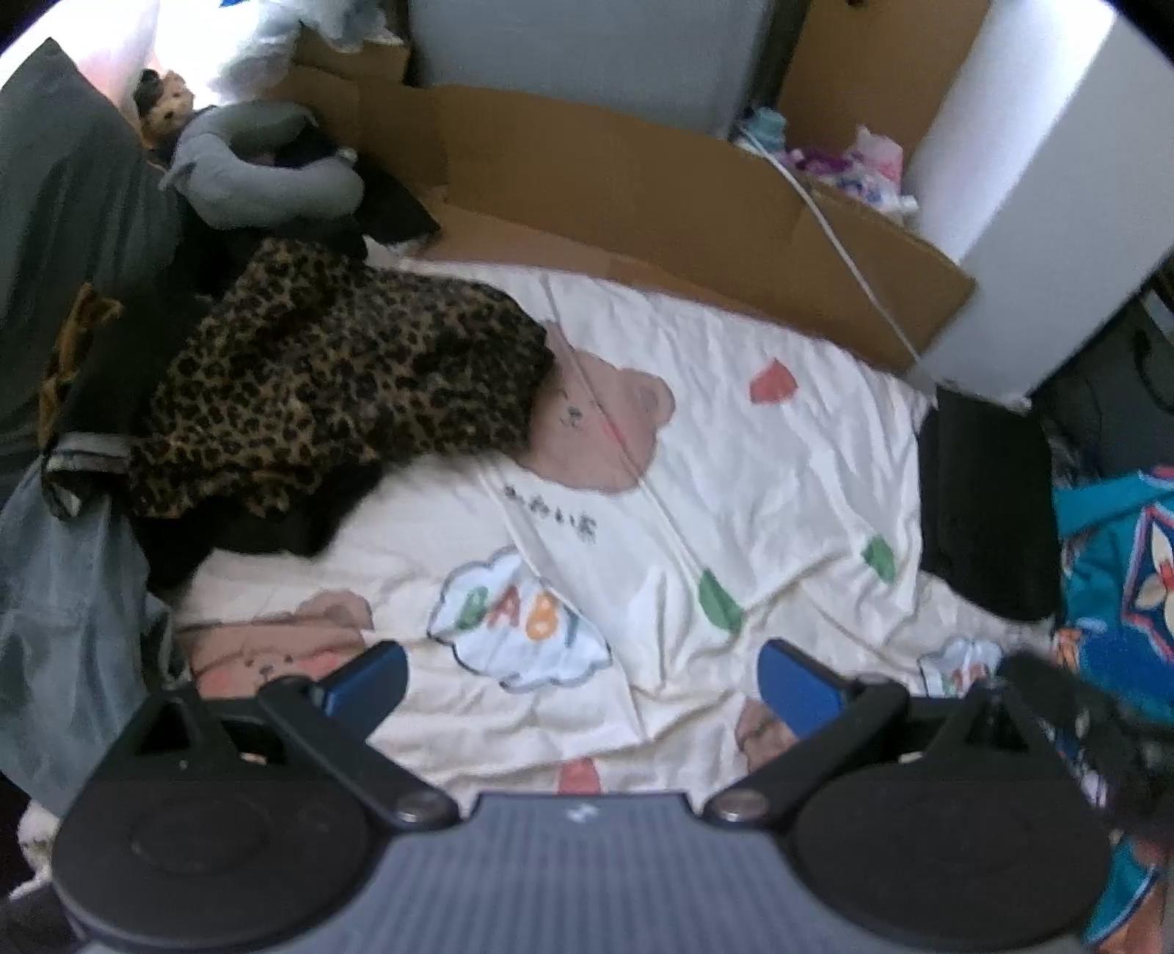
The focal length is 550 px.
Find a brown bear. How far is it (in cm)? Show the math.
Position in the image: (600, 426)
Edge pixels: (538, 396), (655, 448)
Apparent size = sqrt((655 - 538)^2 + (448 - 396)^2) = 128 px
True size ≈ 14.0 cm
Depth = focal length * true size / apparent size = 550 * 14.0 / 128 = 60.2 cm
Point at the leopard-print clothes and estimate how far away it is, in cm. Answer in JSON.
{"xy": [329, 383], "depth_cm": 50.6}
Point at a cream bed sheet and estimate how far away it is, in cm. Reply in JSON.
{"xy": [770, 476], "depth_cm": 58.5}
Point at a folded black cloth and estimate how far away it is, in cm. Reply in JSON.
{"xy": [985, 506], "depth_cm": 56.0}
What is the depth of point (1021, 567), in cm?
54.5
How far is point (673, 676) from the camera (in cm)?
48.5
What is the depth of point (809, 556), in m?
0.55
